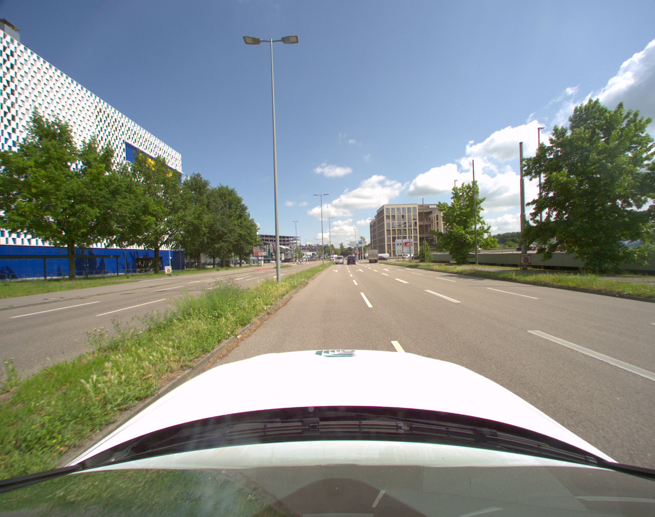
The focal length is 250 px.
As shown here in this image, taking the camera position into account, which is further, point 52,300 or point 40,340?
point 52,300

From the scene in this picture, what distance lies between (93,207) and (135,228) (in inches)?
139

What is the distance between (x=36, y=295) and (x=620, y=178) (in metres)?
33.2

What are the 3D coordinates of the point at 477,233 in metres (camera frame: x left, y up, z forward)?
(-17.35, 2.75, 29.21)

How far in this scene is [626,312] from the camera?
6335 millimetres

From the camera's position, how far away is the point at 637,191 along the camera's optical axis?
13202 millimetres

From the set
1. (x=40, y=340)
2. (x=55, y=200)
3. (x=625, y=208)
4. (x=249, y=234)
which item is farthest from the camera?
(x=249, y=234)

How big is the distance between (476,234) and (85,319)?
2999cm

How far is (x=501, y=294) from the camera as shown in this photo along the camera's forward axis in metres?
9.42

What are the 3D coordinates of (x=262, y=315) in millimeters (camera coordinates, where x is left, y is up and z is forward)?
(1787, -1493, 6286)

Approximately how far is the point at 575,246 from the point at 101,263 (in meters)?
59.1

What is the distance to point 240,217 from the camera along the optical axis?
60.1m

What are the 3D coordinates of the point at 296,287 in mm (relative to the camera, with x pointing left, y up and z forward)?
(1736, -1465, 11841)

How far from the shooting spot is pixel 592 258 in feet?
48.4

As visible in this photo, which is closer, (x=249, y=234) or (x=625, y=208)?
(x=625, y=208)

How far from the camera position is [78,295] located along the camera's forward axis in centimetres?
1419

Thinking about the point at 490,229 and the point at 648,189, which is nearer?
the point at 648,189

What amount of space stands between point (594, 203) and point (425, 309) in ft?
50.6

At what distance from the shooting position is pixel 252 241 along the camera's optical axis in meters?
62.3

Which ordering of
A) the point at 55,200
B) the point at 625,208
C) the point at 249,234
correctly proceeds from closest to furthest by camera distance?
the point at 625,208 < the point at 55,200 < the point at 249,234

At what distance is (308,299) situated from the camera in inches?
357

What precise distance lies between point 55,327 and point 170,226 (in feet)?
97.9

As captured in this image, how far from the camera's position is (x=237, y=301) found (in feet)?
22.4
